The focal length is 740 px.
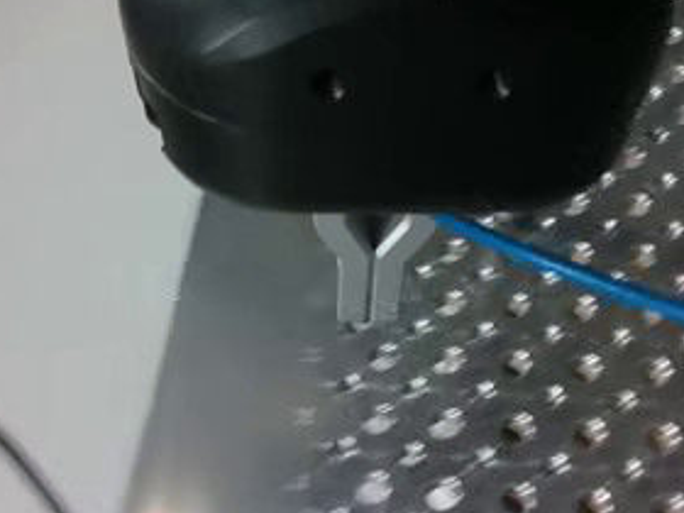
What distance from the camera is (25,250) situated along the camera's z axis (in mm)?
268

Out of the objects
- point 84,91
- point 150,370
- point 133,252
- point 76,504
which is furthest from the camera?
point 84,91

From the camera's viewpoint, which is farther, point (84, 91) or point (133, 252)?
point (84, 91)

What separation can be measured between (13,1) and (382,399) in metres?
0.258

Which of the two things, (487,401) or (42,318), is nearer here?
(487,401)

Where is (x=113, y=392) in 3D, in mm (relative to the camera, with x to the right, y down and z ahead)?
(-74, 44, 236)

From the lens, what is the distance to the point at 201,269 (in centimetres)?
25.6

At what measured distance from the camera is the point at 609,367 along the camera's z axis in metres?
0.227

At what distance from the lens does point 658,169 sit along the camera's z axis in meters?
0.263

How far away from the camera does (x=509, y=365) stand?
0.229 metres

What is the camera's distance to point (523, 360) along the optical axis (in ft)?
0.754

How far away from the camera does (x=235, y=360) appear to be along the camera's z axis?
0.237 meters

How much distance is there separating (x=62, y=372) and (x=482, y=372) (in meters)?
0.135

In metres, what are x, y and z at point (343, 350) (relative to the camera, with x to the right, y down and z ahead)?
(0.000, 0.030, 0.236)

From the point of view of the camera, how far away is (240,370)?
0.770ft

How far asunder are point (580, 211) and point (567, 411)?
7.2cm

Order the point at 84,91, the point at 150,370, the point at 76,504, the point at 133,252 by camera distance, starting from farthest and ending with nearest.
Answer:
1. the point at 84,91
2. the point at 133,252
3. the point at 150,370
4. the point at 76,504

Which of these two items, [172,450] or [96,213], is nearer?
[172,450]

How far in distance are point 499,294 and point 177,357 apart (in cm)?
10.7

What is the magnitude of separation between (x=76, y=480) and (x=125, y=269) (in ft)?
0.242

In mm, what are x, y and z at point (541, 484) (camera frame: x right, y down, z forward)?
(56, 64, 210)

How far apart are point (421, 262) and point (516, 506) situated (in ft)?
0.273

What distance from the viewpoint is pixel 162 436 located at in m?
0.225
